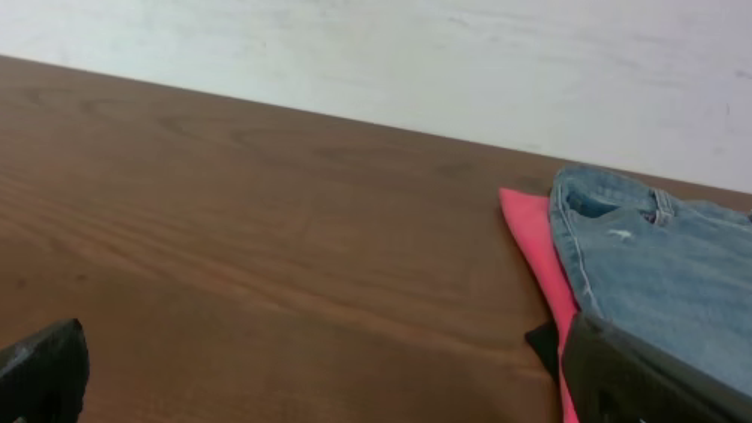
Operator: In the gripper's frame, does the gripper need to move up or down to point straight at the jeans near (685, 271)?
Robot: down
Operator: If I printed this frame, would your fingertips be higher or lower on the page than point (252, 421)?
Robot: higher
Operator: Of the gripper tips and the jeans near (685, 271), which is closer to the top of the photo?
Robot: the jeans near (685, 271)
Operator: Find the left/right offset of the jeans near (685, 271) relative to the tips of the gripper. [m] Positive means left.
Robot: -0.270
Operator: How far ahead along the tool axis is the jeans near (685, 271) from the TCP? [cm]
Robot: 22.8
